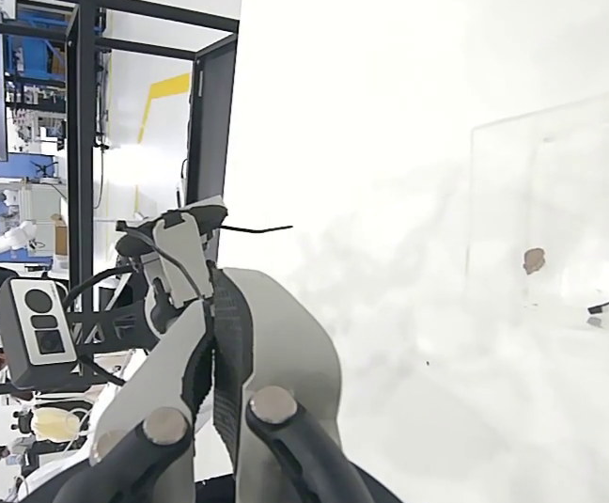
Of the surface at column 166, row 454 and the surface at column 598, row 421, is the latter farther from the camera? Return JSON.
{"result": true}
Nearer to camera: the surface at column 597, row 257, or the surface at column 301, row 4? Return JSON.
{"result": "surface at column 597, row 257"}
Quick one: the surface at column 3, row 135 or the surface at column 301, row 66, which is farther out from the camera? Return JSON.
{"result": "surface at column 3, row 135"}
Any idea how far the surface at column 569, row 18 is from the surface at column 597, row 257? Use inches. Return JSON.
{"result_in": 4.7}
How far does the camera sit from the surface at column 569, row 18? Use inches. Return JSON.
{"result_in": 9.6}
